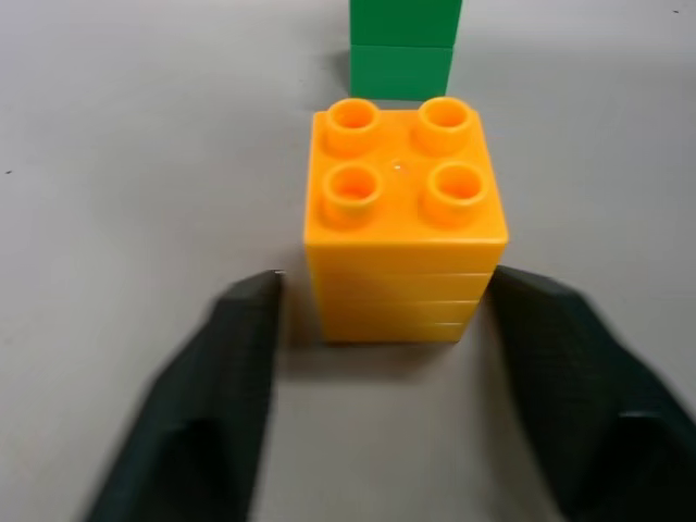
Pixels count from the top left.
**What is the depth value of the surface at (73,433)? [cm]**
About 7.9cm

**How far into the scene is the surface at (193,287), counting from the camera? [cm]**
About 9.7cm

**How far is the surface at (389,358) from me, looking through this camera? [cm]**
About 8.8cm

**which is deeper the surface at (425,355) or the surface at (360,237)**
The surface at (425,355)

